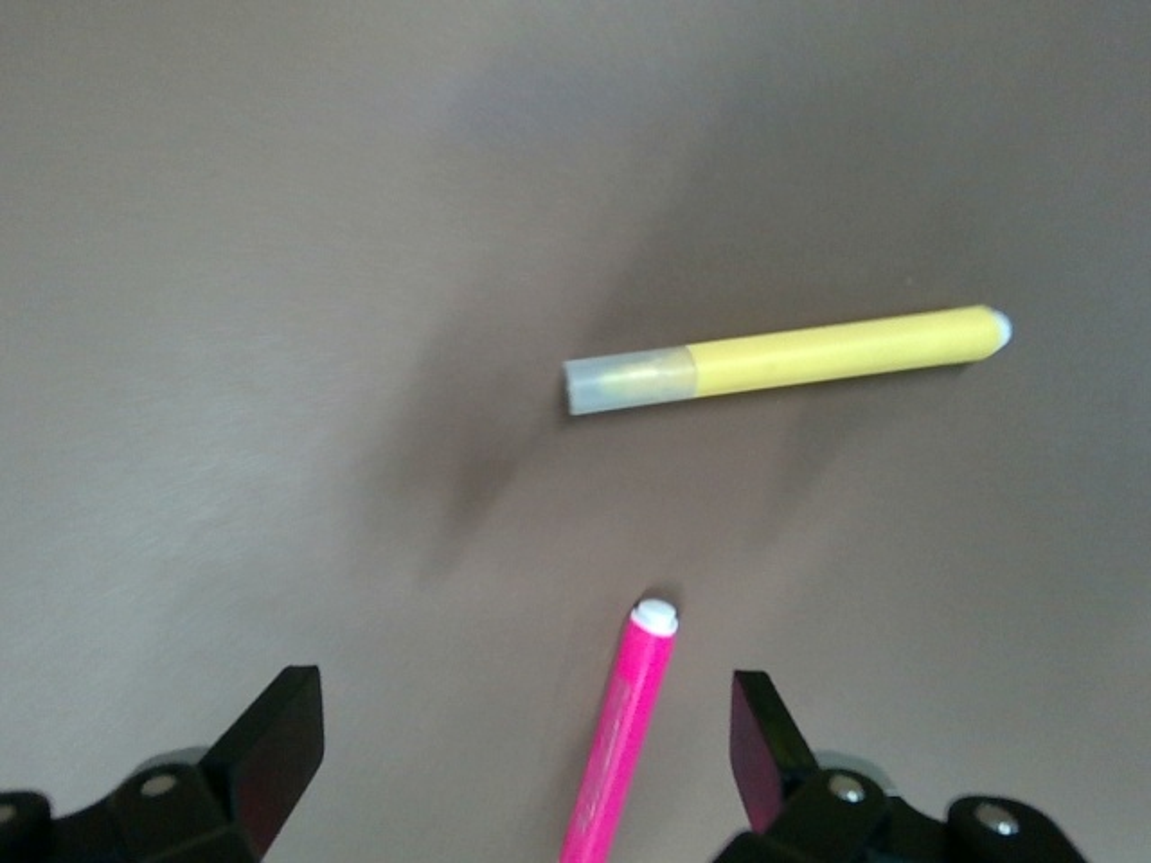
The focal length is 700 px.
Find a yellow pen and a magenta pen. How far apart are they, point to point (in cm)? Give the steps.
Yellow pen: pixel (925, 340), depth ≈ 20.1 cm
Magenta pen: pixel (650, 637), depth ≈ 21.4 cm
Difference in the image plane ≈ 11.9 cm
Depth difference = 21.4 - 20.1 = 1.3 cm
Distance = √(difference in the image plane² + depth difference²) = √(11.9² + 1.3²) = 12.0 cm
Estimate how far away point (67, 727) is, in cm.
20.4
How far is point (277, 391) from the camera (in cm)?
19.1
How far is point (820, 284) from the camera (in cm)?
20.4
